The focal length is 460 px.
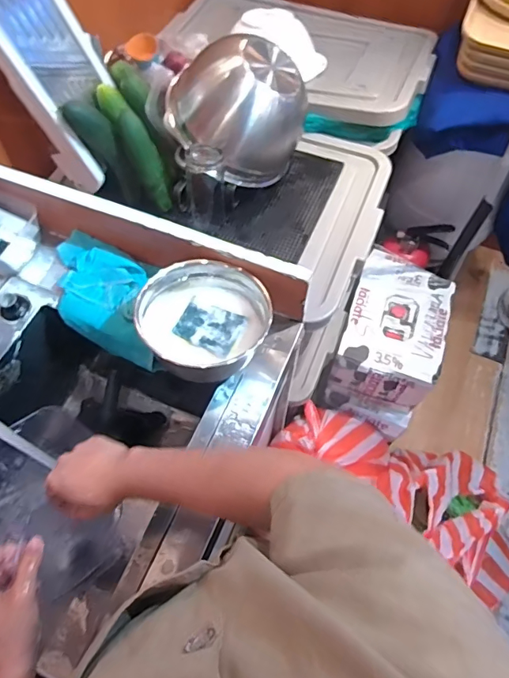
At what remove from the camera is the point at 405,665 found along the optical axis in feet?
0.558

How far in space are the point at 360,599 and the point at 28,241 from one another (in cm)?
71.8

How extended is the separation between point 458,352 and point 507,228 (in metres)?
0.510

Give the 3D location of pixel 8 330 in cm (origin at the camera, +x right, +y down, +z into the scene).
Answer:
(-36.2, -1.2, 67.7)

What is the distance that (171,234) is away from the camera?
641 mm

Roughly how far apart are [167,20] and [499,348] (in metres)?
1.401

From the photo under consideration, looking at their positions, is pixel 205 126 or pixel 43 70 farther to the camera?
pixel 205 126

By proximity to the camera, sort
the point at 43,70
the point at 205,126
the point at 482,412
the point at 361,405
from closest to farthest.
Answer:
the point at 43,70
the point at 205,126
the point at 361,405
the point at 482,412

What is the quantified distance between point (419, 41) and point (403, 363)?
0.753 meters

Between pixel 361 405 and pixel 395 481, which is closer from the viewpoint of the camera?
pixel 395 481

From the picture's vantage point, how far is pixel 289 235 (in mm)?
837

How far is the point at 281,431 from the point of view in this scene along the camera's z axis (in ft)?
3.785

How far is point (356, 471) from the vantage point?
1.115 meters

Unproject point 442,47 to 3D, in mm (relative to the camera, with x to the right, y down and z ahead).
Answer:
(411, -639, 1005)

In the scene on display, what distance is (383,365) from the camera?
108.2cm

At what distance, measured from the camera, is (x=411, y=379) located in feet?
3.553

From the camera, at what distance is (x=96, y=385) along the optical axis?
2.868 ft

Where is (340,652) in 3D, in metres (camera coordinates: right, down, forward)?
(0.033, 0.122, 0.180)

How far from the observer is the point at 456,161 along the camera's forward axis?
114.0 cm

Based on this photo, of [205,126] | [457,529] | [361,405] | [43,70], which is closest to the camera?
[43,70]

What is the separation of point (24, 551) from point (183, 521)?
179 millimetres

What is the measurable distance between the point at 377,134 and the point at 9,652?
3.322ft
